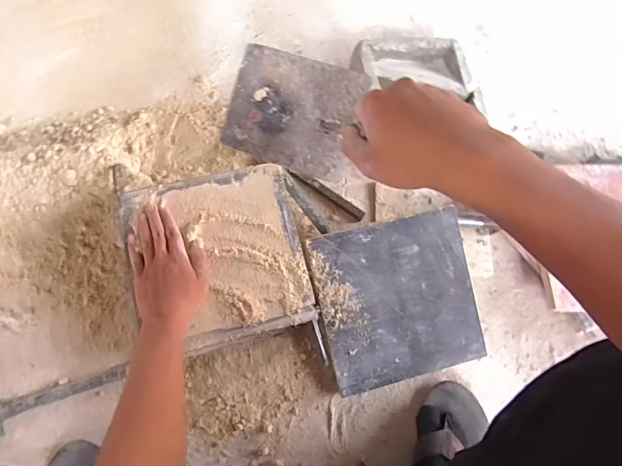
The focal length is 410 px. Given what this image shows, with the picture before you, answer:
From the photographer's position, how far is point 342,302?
2.063 ft

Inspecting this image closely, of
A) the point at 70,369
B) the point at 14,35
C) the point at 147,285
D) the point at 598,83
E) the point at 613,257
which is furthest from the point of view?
the point at 598,83

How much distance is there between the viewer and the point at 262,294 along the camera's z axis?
0.553 metres

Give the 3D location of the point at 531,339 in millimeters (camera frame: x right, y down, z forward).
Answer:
(367, 179, 721)

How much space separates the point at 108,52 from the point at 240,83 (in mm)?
534

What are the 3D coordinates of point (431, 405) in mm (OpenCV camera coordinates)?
(182, 263, 640)

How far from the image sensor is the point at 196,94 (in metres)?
0.758

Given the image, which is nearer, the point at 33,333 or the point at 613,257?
the point at 613,257

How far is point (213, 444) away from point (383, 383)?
10.93 inches

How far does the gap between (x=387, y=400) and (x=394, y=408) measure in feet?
0.050

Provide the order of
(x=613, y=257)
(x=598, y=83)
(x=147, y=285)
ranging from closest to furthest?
(x=613, y=257), (x=147, y=285), (x=598, y=83)

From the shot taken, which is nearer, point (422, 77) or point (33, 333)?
point (33, 333)

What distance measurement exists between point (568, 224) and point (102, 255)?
625 mm

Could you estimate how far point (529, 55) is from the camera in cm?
85.7

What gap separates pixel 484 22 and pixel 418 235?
0.510 metres

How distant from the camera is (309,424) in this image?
2.080ft

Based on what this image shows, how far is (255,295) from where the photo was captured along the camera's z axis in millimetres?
552

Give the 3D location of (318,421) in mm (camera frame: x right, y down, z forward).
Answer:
(10, 293, 638)

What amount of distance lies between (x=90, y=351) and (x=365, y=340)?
1.414ft

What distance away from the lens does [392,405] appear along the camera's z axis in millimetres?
657

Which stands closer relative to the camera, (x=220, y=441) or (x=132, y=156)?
(x=220, y=441)

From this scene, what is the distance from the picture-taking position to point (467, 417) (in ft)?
2.111

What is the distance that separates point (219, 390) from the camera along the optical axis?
2.007 feet
